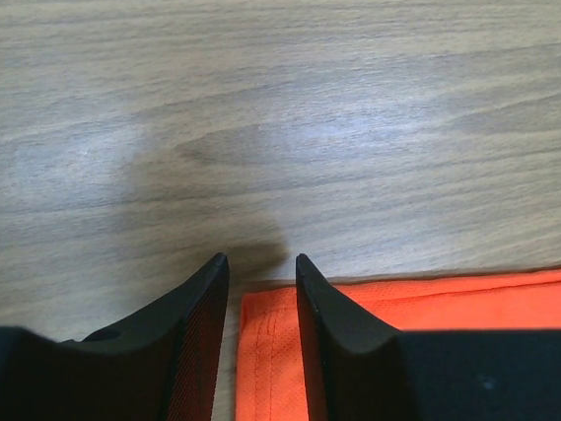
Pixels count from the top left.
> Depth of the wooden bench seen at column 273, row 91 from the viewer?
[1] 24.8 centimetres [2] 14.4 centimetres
[2] 14.4 centimetres
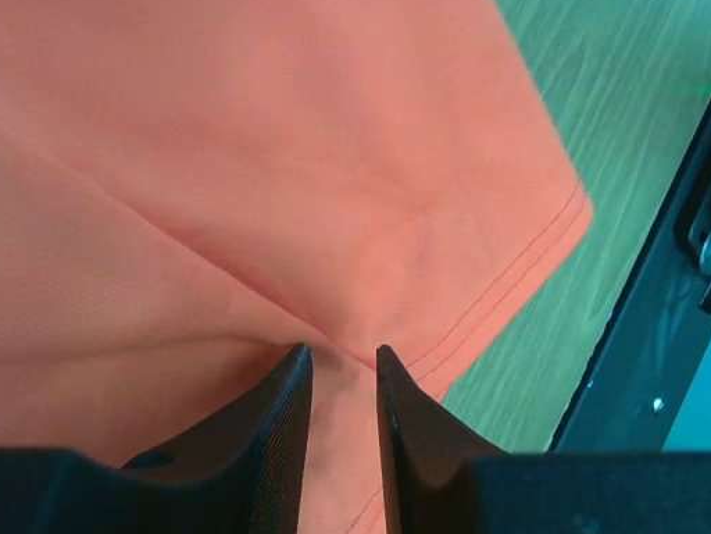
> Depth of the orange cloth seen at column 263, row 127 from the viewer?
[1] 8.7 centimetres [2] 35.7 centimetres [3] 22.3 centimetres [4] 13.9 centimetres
[4] 13.9 centimetres
